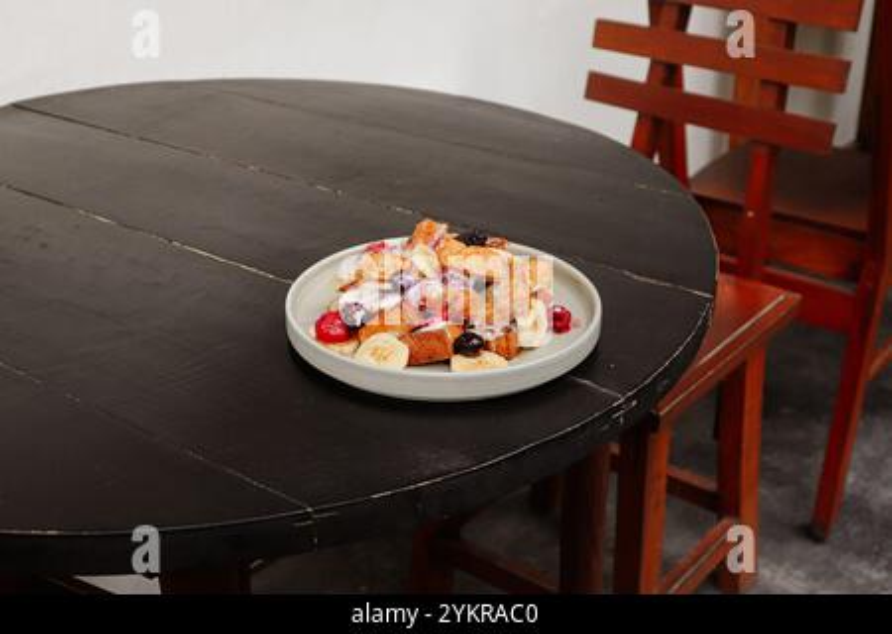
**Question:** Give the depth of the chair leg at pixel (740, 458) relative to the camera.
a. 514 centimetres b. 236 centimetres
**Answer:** b

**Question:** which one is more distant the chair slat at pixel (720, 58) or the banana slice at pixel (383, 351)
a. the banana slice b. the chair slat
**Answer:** b

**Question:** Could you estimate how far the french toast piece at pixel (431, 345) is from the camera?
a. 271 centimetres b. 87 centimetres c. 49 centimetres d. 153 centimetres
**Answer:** d

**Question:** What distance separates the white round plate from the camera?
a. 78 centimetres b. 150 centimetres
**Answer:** b

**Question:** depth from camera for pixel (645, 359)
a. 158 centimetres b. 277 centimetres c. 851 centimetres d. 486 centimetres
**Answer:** a

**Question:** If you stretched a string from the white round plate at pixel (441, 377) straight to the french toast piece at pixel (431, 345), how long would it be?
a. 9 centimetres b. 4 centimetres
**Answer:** b

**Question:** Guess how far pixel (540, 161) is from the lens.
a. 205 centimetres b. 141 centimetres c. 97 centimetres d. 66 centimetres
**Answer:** a

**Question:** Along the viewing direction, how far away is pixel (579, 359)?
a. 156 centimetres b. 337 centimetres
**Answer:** a

